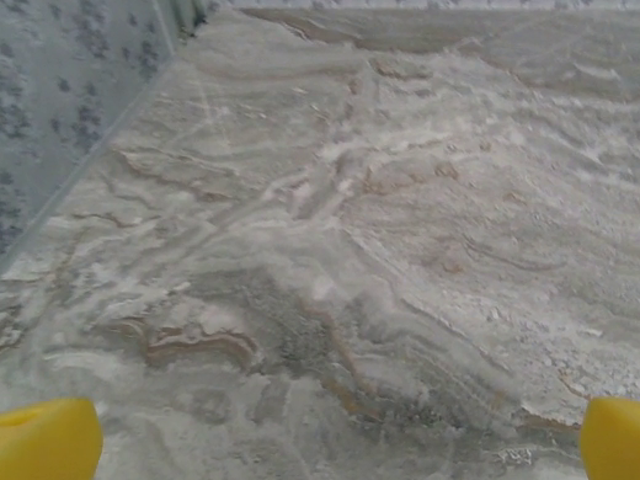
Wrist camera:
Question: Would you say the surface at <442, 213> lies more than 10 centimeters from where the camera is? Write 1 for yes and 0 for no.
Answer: 1

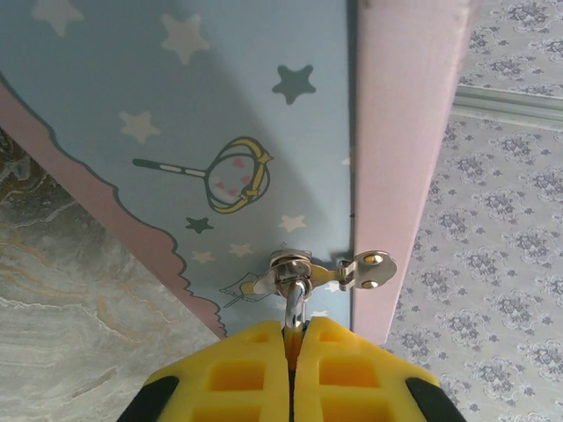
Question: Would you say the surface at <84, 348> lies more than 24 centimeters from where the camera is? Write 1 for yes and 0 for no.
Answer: 0

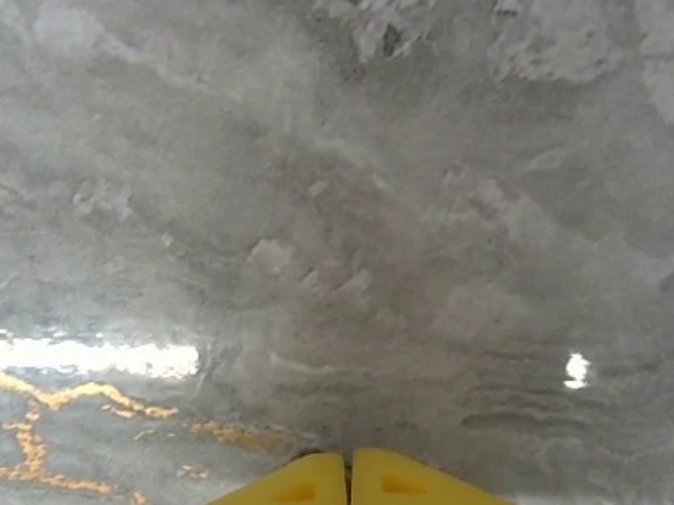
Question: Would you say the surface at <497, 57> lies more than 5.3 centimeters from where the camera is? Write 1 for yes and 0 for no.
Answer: 1

